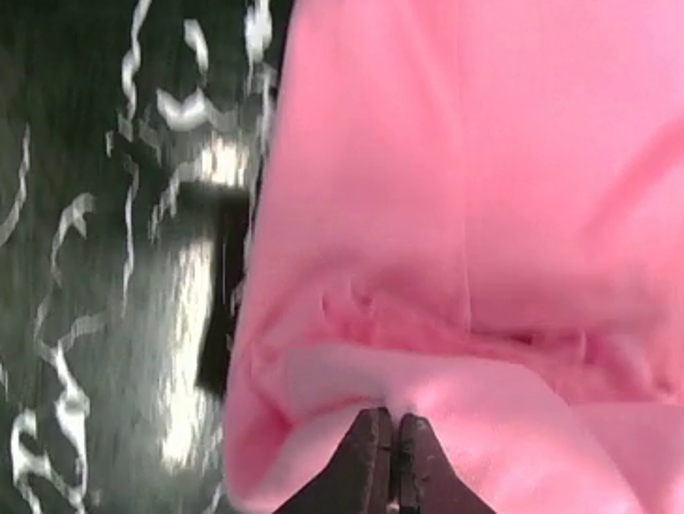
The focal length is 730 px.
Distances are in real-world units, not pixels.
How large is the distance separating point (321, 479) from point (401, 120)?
175 mm

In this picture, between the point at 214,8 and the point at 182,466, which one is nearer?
the point at 214,8

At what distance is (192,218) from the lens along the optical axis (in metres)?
0.253

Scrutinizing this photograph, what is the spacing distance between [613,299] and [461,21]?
128mm

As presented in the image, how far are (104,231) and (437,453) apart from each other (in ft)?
0.536

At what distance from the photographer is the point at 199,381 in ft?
0.876

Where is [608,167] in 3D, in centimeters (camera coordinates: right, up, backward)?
(10.5, 3.5, -28.5)

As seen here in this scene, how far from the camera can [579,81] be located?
27.3 cm

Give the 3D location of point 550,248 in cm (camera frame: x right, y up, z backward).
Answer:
(8.3, 0.3, -28.6)

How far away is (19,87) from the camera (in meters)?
0.229

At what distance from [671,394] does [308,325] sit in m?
0.172

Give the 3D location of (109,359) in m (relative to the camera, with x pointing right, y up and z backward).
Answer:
(-0.079, -0.035, -0.256)

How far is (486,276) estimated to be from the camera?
11.08 inches

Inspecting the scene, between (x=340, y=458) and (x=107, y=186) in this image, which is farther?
(x=107, y=186)

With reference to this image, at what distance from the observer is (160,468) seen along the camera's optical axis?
0.270m

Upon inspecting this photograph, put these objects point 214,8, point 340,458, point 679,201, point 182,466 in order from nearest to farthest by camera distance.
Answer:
point 340,458, point 214,8, point 182,466, point 679,201

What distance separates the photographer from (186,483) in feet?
0.903

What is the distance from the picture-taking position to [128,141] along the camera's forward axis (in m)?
0.241

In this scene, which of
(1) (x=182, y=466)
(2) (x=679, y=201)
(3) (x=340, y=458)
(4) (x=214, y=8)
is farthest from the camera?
(2) (x=679, y=201)

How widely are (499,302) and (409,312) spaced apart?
0.127 ft

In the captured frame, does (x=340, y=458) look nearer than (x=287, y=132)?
Yes

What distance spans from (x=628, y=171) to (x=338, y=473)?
8.80 inches

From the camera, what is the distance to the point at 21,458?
0.255 m
